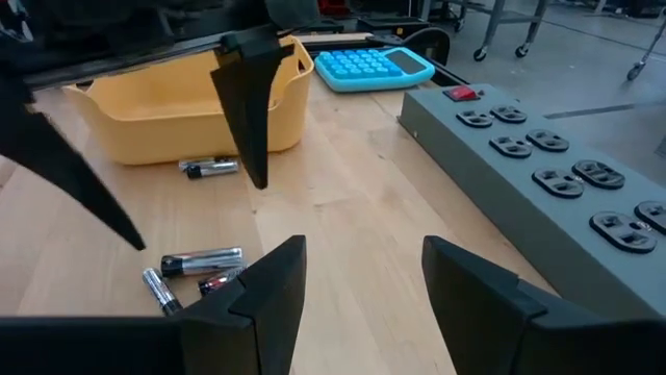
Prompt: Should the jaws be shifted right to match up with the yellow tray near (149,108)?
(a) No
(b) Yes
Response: (a)

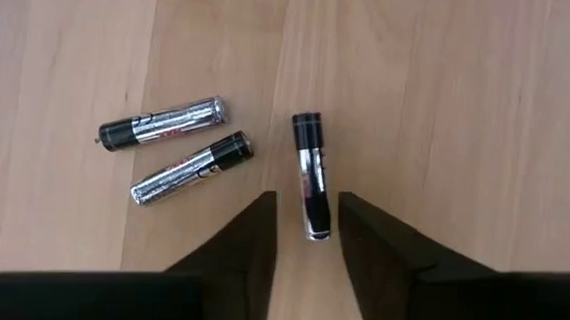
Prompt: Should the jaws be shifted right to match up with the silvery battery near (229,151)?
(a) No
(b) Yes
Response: (a)

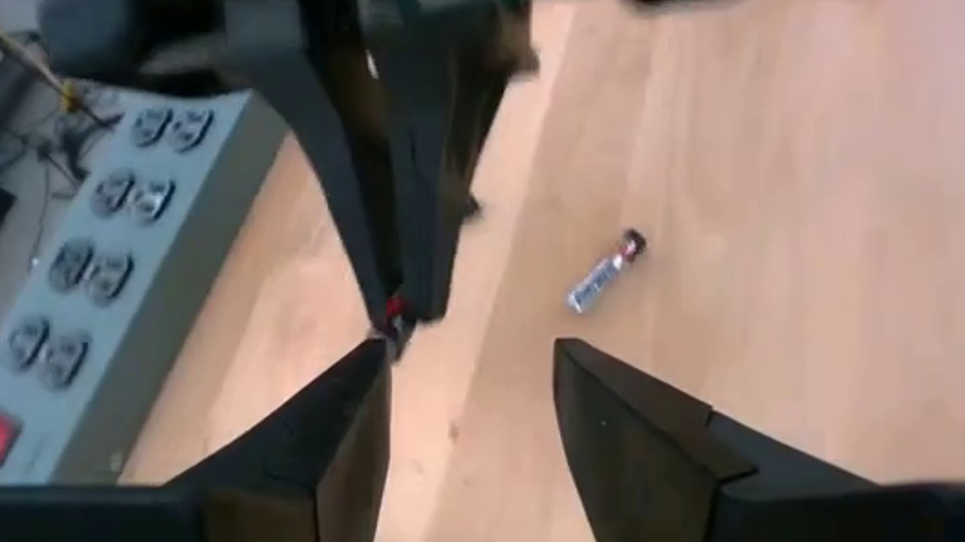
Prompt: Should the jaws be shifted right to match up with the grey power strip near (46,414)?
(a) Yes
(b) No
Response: (b)

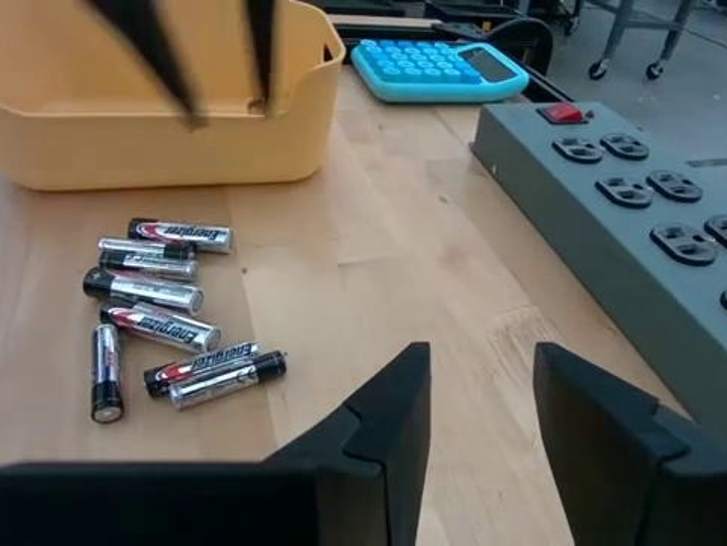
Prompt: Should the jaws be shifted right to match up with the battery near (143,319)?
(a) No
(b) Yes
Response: (a)

